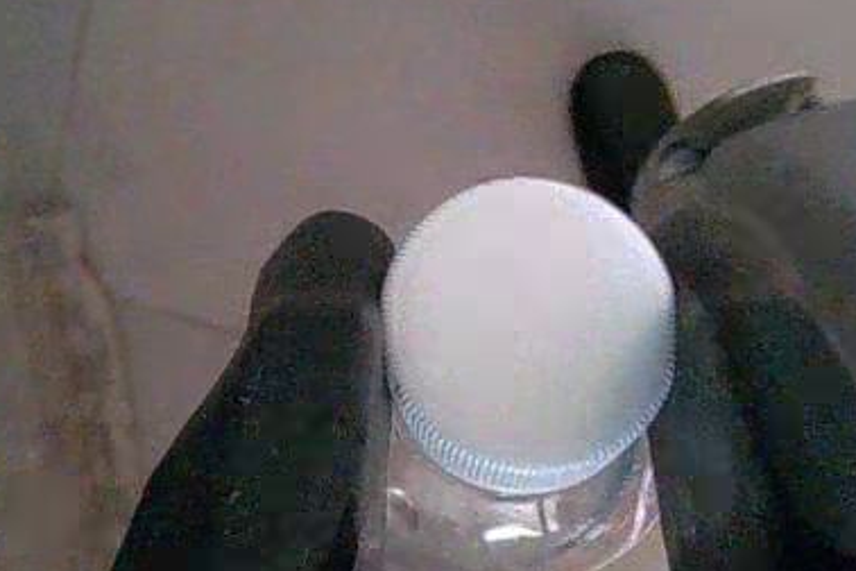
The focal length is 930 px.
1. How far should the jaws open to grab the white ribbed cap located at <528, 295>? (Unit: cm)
~2.5cm
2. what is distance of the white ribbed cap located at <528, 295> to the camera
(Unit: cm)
~8.3cm
